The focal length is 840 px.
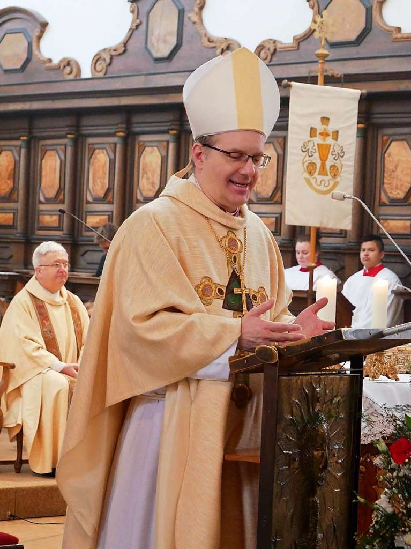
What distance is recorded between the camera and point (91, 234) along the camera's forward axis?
11.5m

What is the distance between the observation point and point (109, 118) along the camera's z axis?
37.6ft

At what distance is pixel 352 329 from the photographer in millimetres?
2082

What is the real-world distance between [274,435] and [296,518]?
0.29 m

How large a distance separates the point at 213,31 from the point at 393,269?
3818 millimetres

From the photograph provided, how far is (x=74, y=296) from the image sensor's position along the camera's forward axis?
6.49 metres

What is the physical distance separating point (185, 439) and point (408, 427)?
666 millimetres

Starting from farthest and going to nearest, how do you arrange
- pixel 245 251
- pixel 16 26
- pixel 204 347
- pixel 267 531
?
pixel 16 26 → pixel 245 251 → pixel 204 347 → pixel 267 531

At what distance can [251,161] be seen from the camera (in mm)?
2699

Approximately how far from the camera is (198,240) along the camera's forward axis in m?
2.81

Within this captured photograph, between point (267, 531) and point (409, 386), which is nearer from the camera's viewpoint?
point (267, 531)

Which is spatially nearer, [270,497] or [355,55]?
[270,497]

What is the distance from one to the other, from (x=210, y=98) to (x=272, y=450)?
1.28 meters

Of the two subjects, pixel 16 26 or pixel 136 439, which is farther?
pixel 16 26

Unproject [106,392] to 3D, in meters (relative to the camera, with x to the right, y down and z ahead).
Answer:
(-0.33, 0.39, 2.77)

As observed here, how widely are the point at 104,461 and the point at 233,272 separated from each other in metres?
0.76

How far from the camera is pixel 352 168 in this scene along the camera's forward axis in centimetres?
688

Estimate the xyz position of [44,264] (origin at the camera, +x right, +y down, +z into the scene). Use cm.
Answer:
(-117, -7, 615)

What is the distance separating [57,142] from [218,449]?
32.5 ft

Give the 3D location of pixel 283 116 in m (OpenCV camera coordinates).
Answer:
(0.94, -1.92, 10.23)

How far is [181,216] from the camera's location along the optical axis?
2814 mm

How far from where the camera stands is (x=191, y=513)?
245 centimetres

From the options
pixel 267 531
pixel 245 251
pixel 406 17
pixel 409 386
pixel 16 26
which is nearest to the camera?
pixel 267 531
